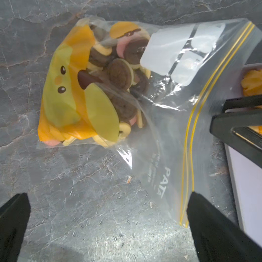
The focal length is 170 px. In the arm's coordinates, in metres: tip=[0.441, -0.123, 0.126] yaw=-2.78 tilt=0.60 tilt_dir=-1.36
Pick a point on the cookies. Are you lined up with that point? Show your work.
Cookies: pixel (120, 73)
Going straight down, the gripper lands at: (97, 164)
Gap right in the picture ≈ 0.018 m
Gap up in the picture ≈ 0.088 m
Picture right, in the arm's axes = (cos(yaw), sin(yaw)) = (cos(-2.78), sin(-2.78)) = (-0.935, -0.354)
Picture up, in the arm's axes = (-sin(yaw), cos(yaw)) = (0.354, -0.935)
Move = gap right · picture right + gap up · picture up = 0.018 · (-0.935, -0.354) + 0.088 · (0.354, -0.935) = (0.014, -0.089) m
Goal = tip + move = (0.441, -0.123) + (0.014, -0.089) = (0.455, -0.212) m
Distance to move = √(0.014² + (-0.089)²) = 0.090 m
Lined up (within 0.02 m)? 0.090 ≥ 0.02, so no
